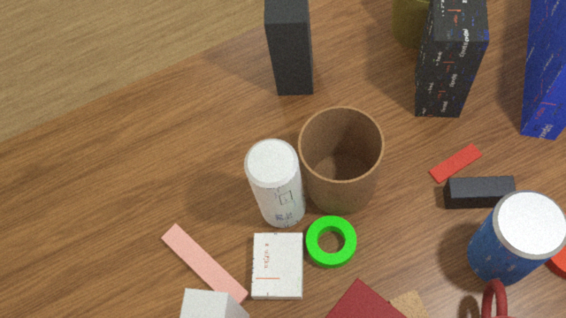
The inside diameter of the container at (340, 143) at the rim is 8.2 cm.
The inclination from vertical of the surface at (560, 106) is 0°.
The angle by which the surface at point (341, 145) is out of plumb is 3°.
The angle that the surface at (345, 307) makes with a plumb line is 90°.
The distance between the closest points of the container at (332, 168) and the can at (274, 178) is 0.4 cm.
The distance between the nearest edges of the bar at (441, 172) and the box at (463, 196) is 0.8 cm.
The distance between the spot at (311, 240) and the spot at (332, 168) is 9.9 cm.
